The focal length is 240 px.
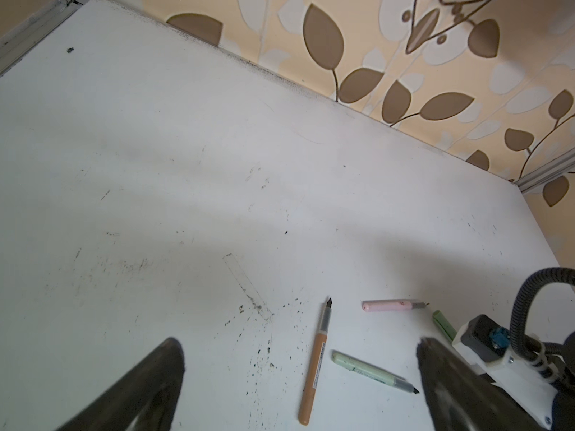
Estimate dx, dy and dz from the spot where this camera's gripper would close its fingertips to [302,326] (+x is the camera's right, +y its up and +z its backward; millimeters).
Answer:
(13, -72, -190)

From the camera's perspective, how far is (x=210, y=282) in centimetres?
27.2

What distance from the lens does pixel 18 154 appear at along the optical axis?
26.6cm

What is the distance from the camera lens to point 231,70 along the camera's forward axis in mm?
455

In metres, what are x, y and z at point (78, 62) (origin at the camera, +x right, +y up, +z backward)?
(-0.283, 0.195, -0.345)

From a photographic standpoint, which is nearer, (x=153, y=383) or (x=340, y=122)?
(x=153, y=383)

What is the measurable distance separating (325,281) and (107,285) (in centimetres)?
23.8

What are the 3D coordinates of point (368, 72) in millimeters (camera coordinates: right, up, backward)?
(179, 292, -513)

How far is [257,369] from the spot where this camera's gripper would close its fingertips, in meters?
0.185

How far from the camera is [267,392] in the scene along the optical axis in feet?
0.795

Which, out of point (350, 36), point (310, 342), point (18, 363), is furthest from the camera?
point (350, 36)

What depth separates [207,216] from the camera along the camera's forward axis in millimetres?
306

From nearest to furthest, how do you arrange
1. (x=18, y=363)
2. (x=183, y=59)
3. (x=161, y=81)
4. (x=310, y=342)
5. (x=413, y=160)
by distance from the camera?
1. (x=18, y=363)
2. (x=310, y=342)
3. (x=161, y=81)
4. (x=183, y=59)
5. (x=413, y=160)

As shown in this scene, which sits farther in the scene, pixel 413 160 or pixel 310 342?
pixel 413 160

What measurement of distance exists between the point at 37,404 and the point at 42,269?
0.100 metres

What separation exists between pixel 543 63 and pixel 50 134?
0.847 metres

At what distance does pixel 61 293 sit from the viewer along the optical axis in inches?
8.89

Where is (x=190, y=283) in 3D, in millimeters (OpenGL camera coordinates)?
(-103, -68, -264)

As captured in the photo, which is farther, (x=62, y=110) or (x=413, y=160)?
(x=413, y=160)

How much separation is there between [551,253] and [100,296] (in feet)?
3.053

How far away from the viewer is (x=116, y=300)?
9.31 inches

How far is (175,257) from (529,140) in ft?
2.912

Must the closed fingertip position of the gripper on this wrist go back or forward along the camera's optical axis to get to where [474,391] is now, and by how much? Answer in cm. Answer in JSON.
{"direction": "back", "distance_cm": 3.1}

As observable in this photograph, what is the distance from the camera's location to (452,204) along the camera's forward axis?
1.715 ft

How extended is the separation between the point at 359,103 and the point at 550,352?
524 millimetres

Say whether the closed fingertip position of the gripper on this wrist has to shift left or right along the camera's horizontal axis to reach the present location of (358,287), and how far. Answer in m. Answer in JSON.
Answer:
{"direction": "right", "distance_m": 0.096}

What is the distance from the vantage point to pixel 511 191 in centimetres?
67.4
